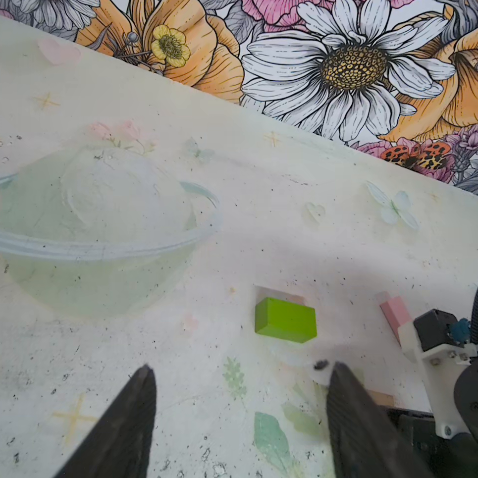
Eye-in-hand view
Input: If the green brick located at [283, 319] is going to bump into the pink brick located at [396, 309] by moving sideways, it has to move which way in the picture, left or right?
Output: right
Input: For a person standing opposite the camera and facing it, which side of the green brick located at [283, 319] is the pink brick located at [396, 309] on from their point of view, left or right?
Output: left
